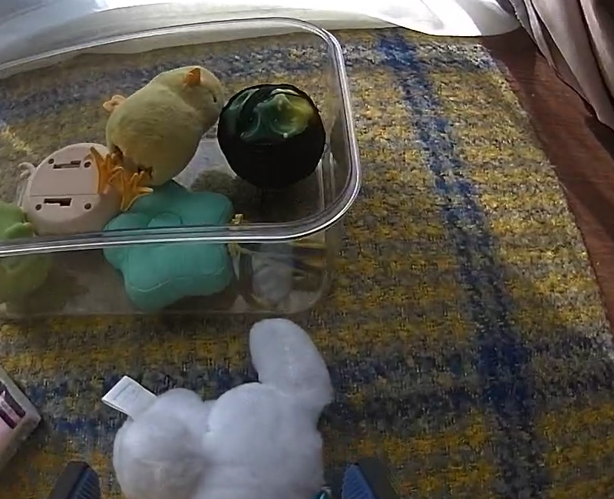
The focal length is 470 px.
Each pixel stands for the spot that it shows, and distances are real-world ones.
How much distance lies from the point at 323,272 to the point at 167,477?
5.12 inches

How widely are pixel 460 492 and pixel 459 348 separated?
7.1cm

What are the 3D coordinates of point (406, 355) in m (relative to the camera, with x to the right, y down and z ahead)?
(0.051, 0.051, 0.230)

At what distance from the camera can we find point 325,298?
0.24 metres

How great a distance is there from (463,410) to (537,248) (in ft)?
0.35

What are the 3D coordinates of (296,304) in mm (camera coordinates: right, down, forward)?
(-5, 28, 243)

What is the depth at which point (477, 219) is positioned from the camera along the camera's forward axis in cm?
26.5

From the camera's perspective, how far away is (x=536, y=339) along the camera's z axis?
0.23m

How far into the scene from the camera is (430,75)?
0.32 metres

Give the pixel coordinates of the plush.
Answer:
(229, 464)

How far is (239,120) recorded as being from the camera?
0.783 ft

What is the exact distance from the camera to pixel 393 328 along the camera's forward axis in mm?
236

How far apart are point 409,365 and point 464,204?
0.10 metres

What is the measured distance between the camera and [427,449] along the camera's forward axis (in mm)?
207

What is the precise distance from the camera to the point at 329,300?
244 mm
